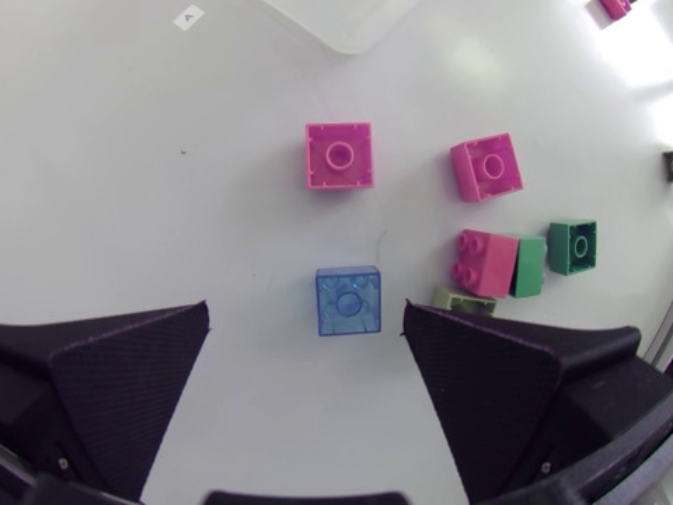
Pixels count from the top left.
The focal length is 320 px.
How much farther from the viewer is the spot at (260, 187) than the spot at (146, 428)? Report lengths in mm. Number only.
=> 105
Now determine: the spot at (52, 247) or the spot at (232, 488), which is farther from the camera?
=> spot at (232, 488)
Range to the spot at (56, 91)? Report lengths in mm. Number only.
=> 146
How far does the camera sit from the spot at (177, 327)? Report lengths in mm. Number only.
=> 80
How far is it from the spot at (232, 488) over to the spot at (52, 247)? Report lengths in mm. Number only.
=> 236
Say the depth of the spot at (366, 359). Report lengths in mm. Number only.
=> 183
Can you estimate how far the spot at (146, 428) is from the spot at (177, 327)? Report lengths in mm. Number only.
=> 31
Distance from the spot at (260, 187) to the spot at (366, 359)? Report lengths in mm. Number only.
=> 117
